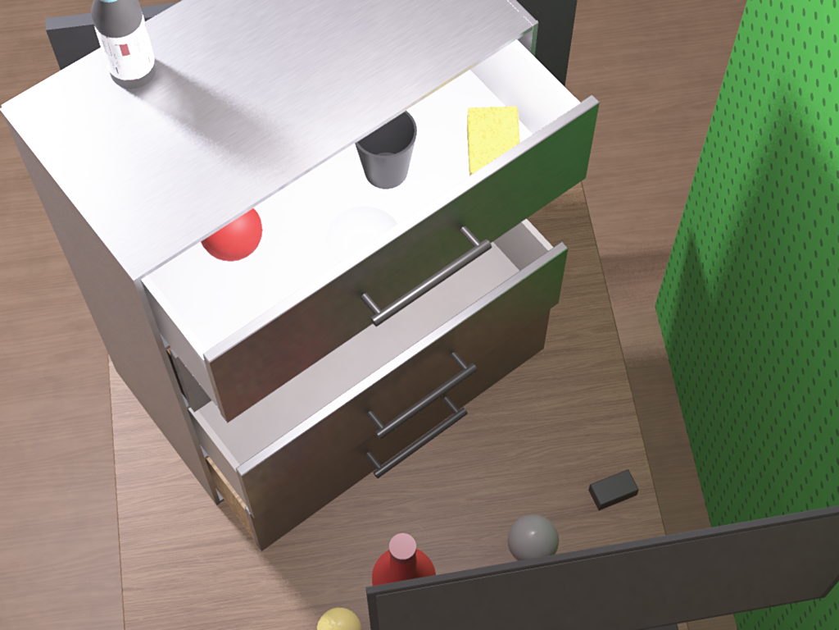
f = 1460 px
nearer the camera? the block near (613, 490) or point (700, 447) Of the two, the block near (613, 490) and point (700, 447), the one nearest the camera is the block near (613, 490).
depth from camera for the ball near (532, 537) The distance between the lens and the ball near (532, 537) is 187 centimeters.
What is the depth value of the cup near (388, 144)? The estimated depth of the cup near (388, 144) from the camera is 163 centimeters.
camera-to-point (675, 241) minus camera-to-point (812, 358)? The depth of point (675, 241) exceeds that of point (812, 358) by 64 centimeters.
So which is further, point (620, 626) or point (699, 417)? Between point (620, 626) and point (699, 417), the greater distance from the camera belongs to point (699, 417).
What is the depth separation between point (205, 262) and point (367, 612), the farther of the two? How much farther point (367, 612) is than point (205, 262) from the camera: 31 centimeters.
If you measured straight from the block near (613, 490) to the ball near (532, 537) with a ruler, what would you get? A string stretched from the block near (613, 490) to the ball near (532, 537) would measure 14 centimeters.
